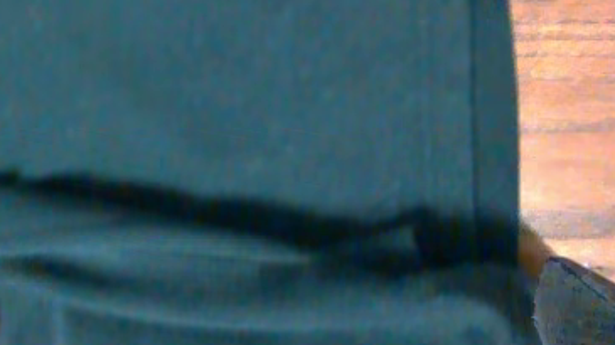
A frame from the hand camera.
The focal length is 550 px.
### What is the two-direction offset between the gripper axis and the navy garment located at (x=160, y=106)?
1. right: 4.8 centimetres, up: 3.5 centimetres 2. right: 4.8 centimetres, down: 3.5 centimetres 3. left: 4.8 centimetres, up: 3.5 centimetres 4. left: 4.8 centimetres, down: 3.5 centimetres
4. left: 4.8 centimetres, down: 3.5 centimetres

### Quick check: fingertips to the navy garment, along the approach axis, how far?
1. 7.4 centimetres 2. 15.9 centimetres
2. 15.9 centimetres

